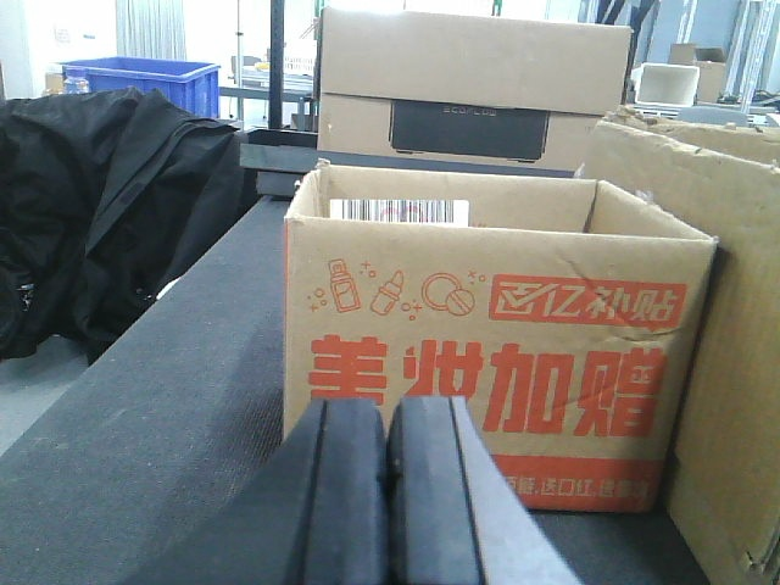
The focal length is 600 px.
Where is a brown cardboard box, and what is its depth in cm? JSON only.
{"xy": [510, 92], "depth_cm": 96.2}
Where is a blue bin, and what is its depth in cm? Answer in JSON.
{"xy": [188, 84], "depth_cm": 161.1}
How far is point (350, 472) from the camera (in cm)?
8.1
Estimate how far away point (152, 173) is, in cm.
112.6
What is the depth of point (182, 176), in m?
1.137
